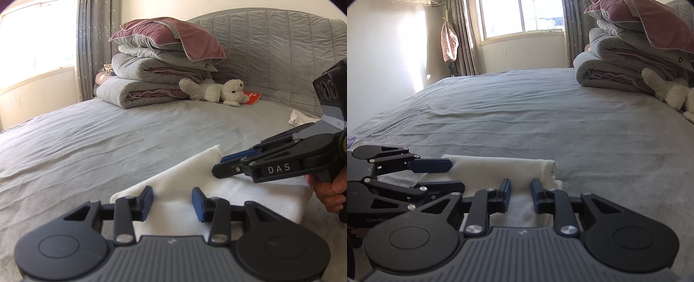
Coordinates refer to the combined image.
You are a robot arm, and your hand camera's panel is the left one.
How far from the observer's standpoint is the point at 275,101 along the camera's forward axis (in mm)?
696

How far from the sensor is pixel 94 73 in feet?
6.347

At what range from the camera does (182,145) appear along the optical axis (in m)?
0.348

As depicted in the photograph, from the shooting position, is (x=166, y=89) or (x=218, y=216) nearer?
(x=218, y=216)

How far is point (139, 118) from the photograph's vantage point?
0.548 m

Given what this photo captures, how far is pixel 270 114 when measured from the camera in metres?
0.543

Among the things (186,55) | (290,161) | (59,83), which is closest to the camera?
(290,161)

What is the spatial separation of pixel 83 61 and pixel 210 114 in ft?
6.998

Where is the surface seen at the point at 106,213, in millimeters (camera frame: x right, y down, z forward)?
(-41, 38, 91)

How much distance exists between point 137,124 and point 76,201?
12.97 inches

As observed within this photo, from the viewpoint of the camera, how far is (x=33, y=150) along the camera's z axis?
369 millimetres

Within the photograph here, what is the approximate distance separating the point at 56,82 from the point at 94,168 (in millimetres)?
2308

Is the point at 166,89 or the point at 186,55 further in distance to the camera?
the point at 166,89

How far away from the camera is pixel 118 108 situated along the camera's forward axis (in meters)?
0.776

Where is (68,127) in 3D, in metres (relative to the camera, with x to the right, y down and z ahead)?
(-0.404, -0.099, 0.533)

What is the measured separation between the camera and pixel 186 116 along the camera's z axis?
53.5cm

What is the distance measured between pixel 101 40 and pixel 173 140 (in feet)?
8.021
